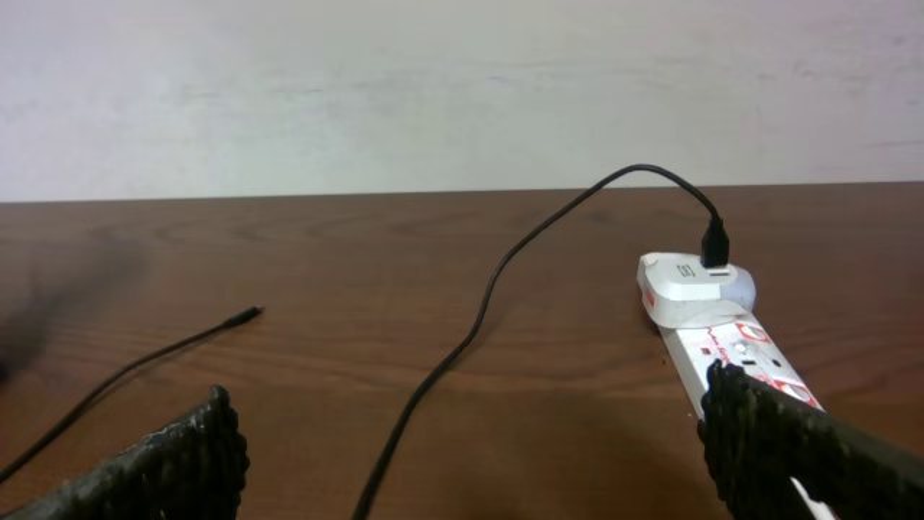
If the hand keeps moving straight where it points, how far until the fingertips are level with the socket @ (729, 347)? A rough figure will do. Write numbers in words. One hundred eighty-four millimetres
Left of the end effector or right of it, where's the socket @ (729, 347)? Right
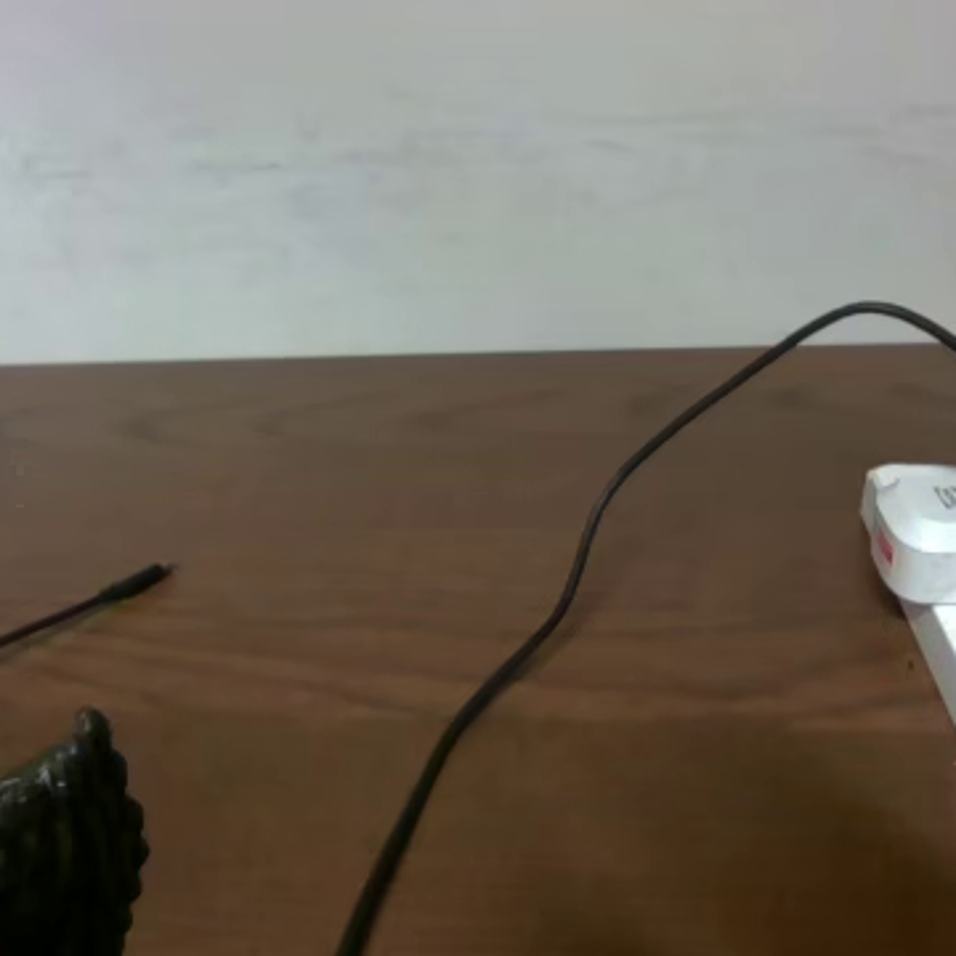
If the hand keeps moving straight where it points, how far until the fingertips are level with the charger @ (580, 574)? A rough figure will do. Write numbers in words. Two hundred sixty-six millimetres
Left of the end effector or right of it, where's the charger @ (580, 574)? Right
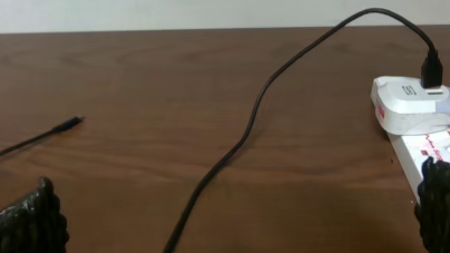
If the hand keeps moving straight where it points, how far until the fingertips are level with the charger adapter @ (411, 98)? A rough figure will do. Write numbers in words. Two hundred twelve millimetres
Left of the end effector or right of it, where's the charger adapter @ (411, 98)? Right
